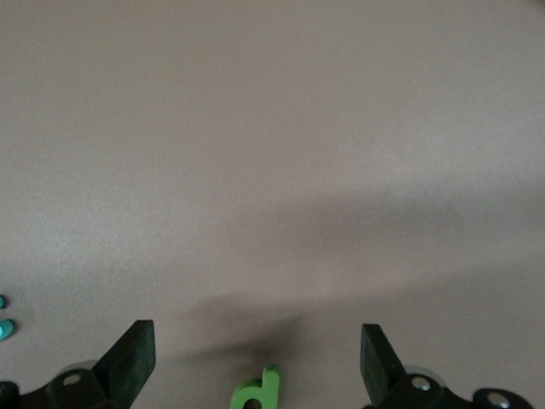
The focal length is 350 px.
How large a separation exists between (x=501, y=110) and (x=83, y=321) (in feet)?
0.881

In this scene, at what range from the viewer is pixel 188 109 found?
0.656 feet

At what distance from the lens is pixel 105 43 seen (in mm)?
200

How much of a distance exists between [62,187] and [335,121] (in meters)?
0.157

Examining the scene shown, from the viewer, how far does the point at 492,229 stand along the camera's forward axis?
0.661ft

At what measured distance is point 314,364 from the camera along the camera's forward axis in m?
0.194

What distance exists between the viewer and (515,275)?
7.88 inches

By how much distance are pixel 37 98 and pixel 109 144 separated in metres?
0.047

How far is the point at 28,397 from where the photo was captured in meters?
0.104

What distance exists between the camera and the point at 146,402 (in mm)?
190

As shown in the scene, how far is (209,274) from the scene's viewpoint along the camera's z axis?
19.5cm

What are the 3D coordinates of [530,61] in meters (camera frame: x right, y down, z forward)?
(0.157, -0.087, 0.208)

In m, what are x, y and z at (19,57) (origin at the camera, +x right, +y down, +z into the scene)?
(-0.141, -0.082, 0.198)

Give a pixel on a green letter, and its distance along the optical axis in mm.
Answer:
(257, 399), 191 mm

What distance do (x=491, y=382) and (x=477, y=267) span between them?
0.065 meters
